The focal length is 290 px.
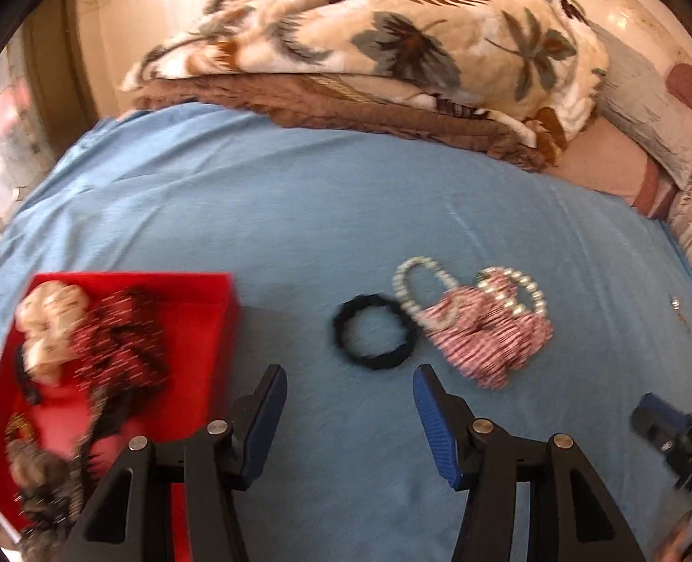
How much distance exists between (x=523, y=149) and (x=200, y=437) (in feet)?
1.628

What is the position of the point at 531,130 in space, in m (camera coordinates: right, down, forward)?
(0.285, -0.239, 0.327)

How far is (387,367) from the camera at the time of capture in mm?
170

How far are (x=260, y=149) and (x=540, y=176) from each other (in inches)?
16.30

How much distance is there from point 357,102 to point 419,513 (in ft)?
1.472

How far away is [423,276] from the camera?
8.56 inches

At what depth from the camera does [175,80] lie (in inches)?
14.72

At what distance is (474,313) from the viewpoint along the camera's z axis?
6.87 inches

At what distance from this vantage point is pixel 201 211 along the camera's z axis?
0.824ft

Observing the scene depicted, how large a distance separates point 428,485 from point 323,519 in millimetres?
63

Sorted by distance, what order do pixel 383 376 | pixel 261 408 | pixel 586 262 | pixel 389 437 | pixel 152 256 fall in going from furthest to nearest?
pixel 586 262, pixel 152 256, pixel 383 376, pixel 389 437, pixel 261 408

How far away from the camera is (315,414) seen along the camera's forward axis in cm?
15.3

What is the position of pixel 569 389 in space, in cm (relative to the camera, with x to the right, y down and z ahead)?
(17.7, 8.3, 16.1)

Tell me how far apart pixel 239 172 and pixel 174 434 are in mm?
267

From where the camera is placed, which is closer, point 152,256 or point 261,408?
point 261,408

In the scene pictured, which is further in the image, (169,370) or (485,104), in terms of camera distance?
(485,104)

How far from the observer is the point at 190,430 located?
135mm

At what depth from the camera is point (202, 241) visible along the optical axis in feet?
0.751

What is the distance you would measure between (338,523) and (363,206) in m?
0.251

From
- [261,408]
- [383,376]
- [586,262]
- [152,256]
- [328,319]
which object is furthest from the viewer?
[586,262]

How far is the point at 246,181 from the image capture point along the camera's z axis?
11.01 inches

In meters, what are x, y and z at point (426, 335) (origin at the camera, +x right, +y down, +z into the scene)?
(0.055, 0.037, 0.187)

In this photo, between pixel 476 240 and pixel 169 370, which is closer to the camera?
pixel 169 370
